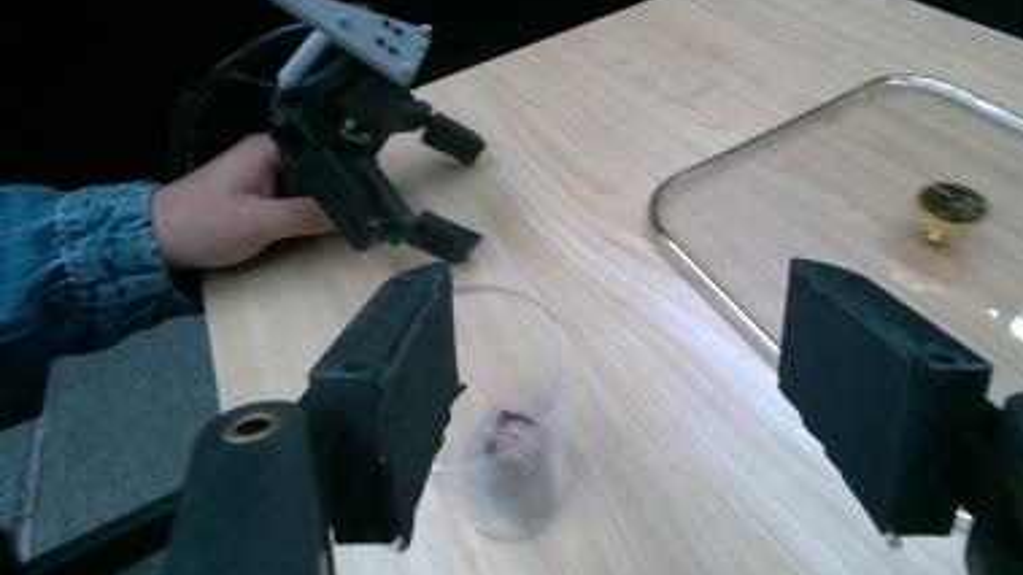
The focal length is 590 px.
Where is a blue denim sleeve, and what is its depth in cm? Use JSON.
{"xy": [90, 292], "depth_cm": 31.0}
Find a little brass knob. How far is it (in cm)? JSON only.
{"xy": [951, 206], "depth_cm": 30.0}
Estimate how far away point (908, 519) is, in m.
0.073
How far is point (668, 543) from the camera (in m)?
0.231
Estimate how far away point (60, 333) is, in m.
0.312
